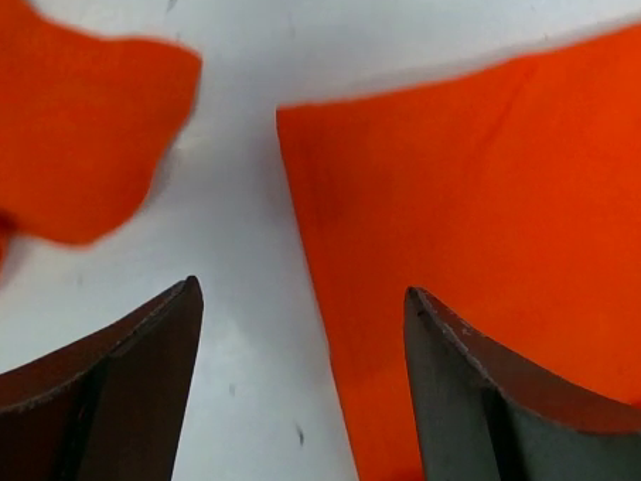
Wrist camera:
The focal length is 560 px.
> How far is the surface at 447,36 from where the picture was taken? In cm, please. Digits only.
23.0
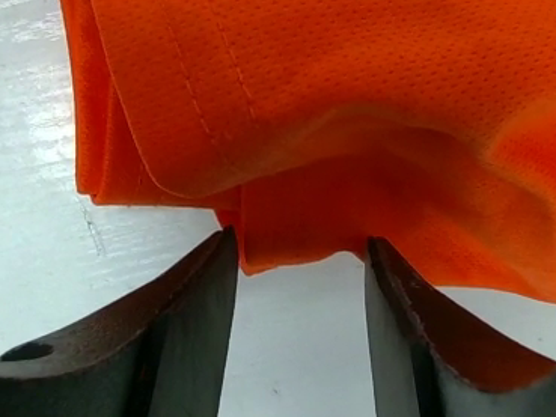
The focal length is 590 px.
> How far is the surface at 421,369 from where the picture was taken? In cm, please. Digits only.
7.0
